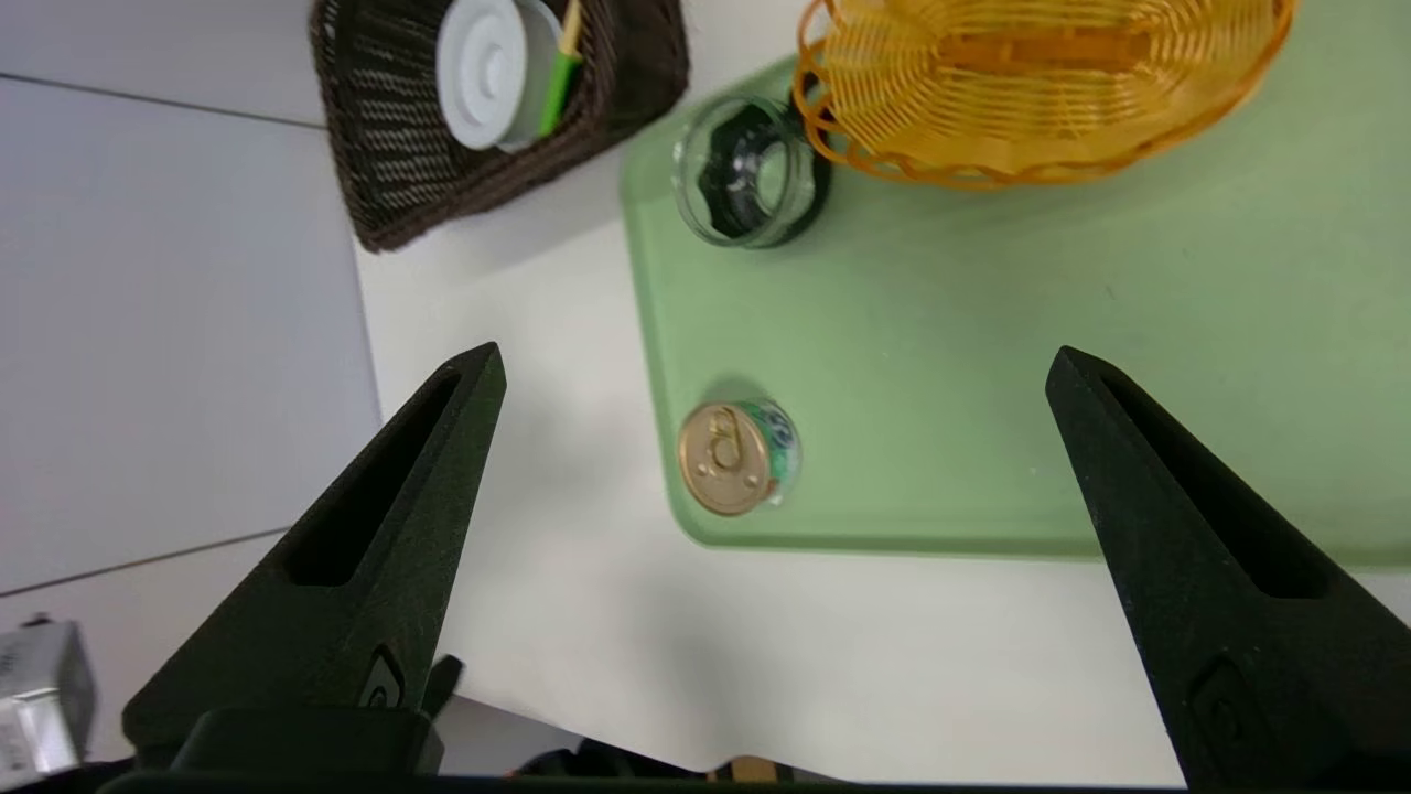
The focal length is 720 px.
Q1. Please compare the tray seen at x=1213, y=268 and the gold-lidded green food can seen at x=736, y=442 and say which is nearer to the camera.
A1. Going with the tray.

